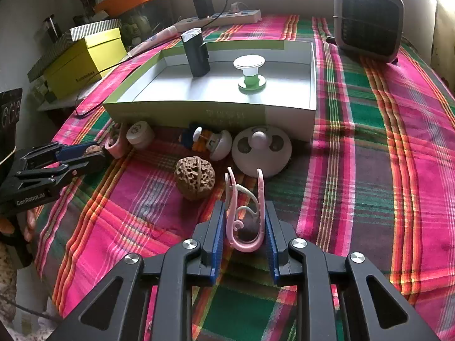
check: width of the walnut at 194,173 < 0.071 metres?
yes
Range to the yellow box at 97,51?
around 33.1 centimetres
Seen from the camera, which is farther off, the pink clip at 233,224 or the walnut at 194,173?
the walnut
